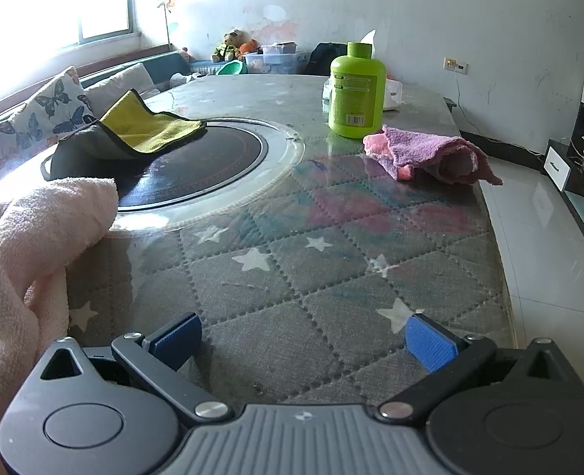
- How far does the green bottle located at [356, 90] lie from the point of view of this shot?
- That's 0.335 meters.
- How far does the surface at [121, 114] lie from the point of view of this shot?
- That's 0.443 meters.
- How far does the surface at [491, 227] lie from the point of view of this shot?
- That's 0.228 meters.
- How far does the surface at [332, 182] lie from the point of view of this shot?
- That's 0.285 meters.
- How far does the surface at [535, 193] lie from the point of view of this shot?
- That's 1.719 meters.
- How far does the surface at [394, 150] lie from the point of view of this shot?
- That's 0.276 meters.
